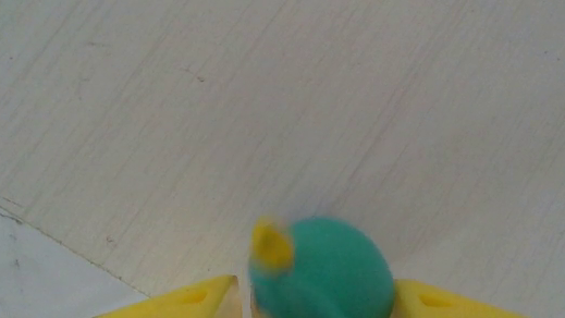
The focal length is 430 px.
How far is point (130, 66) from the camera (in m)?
0.109
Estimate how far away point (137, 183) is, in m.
0.109
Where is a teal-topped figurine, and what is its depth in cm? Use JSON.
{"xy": [320, 278], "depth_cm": 8.1}
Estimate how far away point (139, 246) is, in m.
0.108
